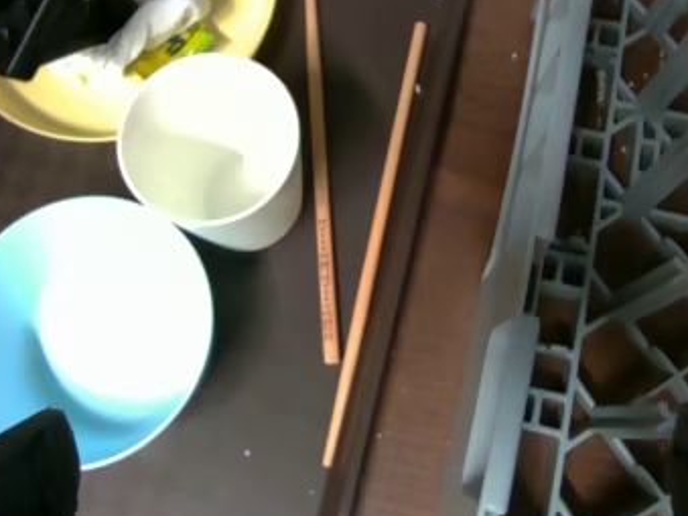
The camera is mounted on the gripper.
The blue bowl located at <92, 240> would end up on which side, left or right, if the picture were turned through 360°?
A: right
B: left
Answer: B
If the picture stays fixed, which way must the frame move to put the blue bowl located at <92, 240> in the centre, right or left?
A: left
B: right
Answer: A
If I rotate the picture 270 degrees clockwise, is the gripper below or above the cup?
A: above
B: below
Answer: A
